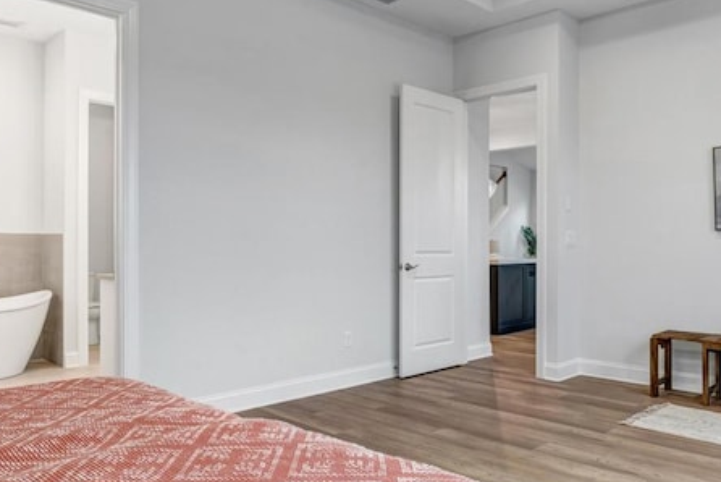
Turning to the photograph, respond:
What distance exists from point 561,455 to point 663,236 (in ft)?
7.35

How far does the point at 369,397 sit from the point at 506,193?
681 centimetres

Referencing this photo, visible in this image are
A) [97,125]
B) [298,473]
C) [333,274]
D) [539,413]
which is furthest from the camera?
[97,125]

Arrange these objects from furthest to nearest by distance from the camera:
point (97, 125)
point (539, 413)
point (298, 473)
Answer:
1. point (97, 125)
2. point (539, 413)
3. point (298, 473)

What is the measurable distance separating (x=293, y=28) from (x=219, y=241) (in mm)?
1565

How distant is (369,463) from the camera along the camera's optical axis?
1.12 meters

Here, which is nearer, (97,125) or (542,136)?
(542,136)

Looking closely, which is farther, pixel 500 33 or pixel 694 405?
pixel 500 33

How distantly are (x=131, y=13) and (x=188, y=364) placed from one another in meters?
1.98

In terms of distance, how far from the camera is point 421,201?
16.7ft

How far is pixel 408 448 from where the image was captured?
3.21 metres

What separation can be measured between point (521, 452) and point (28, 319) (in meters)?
4.20

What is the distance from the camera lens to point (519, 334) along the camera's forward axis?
7.48 meters

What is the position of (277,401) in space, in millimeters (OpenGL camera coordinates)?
(-538, -1053, -4174)

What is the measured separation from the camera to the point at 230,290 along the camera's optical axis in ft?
13.0

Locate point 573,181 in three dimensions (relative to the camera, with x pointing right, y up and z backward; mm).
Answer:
(1714, 476, -4962)

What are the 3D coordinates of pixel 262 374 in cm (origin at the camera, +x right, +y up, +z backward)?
(-63, -86, -414)

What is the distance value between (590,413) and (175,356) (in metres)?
2.52

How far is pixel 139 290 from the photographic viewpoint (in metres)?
3.57

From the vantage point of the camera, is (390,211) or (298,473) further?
(390,211)

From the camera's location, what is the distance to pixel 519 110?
8.05 metres

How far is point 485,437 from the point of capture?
3.37 m

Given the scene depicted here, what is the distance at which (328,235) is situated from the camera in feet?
14.9
